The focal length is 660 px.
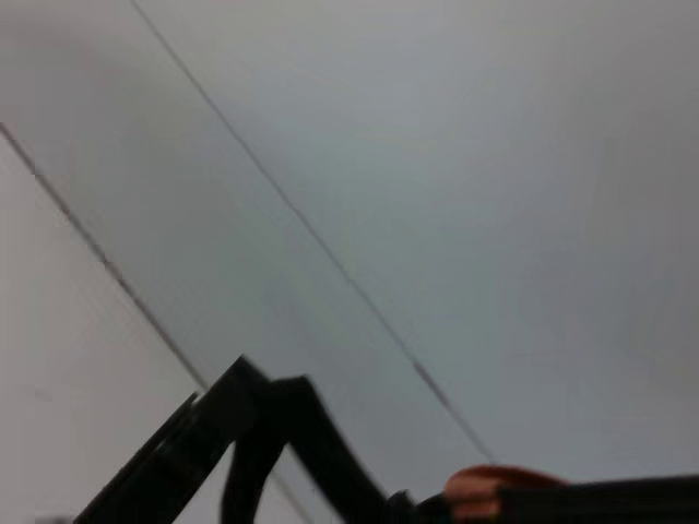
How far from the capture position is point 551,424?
53.7 cm

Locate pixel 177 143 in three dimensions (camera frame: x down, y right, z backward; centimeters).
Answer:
(-12.2, -18.2, -67.4)

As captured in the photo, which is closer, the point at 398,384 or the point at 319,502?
the point at 398,384

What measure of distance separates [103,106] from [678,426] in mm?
635

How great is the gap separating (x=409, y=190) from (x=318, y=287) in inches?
6.96

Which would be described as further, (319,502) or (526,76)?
(319,502)

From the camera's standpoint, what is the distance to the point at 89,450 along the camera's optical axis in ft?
2.715

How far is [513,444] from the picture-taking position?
580 millimetres

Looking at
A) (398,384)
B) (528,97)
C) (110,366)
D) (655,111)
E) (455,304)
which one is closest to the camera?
(655,111)

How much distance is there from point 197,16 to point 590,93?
34.4cm

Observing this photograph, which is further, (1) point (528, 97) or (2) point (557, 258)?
(2) point (557, 258)

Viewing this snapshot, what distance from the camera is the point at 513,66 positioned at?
0.403m

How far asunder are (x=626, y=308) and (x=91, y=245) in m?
0.730

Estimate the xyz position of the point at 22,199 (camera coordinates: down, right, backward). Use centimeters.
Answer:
(-8.7, -45.1, -90.1)

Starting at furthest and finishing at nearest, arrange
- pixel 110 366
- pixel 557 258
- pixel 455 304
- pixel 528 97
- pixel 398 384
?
1. pixel 110 366
2. pixel 398 384
3. pixel 455 304
4. pixel 557 258
5. pixel 528 97

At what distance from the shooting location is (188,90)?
620mm

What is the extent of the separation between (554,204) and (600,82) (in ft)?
0.283

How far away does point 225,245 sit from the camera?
0.713 m

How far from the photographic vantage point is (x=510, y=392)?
54.9cm

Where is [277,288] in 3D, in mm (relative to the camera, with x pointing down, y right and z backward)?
(26, -82, -689)

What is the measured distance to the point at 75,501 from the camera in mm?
802

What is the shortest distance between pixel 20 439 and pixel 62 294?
19.0 centimetres

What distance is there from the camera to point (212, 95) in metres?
0.603
